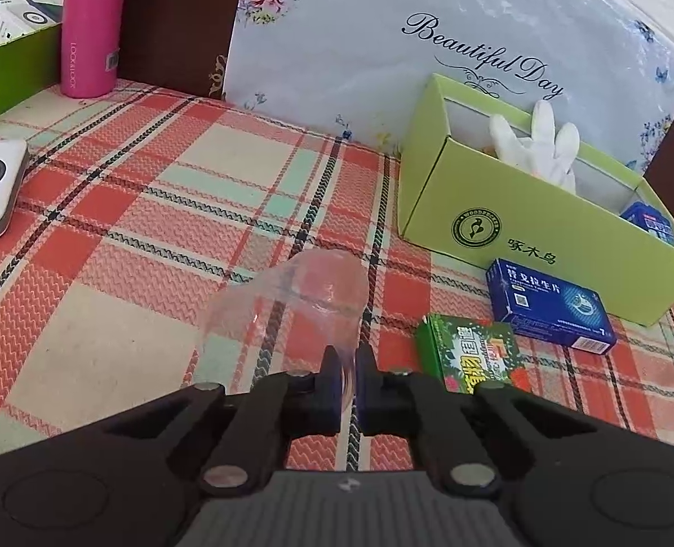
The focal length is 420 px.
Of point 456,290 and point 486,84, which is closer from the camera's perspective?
point 456,290

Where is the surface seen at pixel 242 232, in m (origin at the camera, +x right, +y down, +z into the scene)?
(-0.061, -0.026, 0.262)

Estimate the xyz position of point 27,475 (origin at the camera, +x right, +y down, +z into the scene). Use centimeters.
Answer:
(-5.3, 3.5, 5.1)

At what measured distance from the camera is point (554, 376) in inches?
9.90

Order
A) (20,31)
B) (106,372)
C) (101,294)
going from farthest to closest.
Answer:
(20,31)
(101,294)
(106,372)

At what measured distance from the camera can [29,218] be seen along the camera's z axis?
21.0 cm

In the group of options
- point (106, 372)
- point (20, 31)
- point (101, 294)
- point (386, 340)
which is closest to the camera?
point (106, 372)

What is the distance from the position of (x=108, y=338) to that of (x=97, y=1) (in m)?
0.312

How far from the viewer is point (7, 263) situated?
0.185 metres

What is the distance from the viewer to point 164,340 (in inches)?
7.62

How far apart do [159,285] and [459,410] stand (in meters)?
0.181

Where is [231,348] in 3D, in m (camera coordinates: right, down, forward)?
(-0.053, 0.038, 0.204)

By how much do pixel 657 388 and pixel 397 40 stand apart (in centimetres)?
39.3

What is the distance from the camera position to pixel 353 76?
0.370 m

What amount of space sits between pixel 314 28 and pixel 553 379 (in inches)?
13.90

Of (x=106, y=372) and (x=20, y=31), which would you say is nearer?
(x=106, y=372)

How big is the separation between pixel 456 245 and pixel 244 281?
6.09 inches

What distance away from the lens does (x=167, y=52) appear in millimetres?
364

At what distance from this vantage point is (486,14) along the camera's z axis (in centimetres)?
31.2

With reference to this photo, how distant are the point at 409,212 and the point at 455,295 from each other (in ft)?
0.219

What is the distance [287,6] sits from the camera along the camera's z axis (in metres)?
0.325

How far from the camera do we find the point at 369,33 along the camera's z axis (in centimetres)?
33.8

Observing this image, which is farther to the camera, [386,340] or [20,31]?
[20,31]
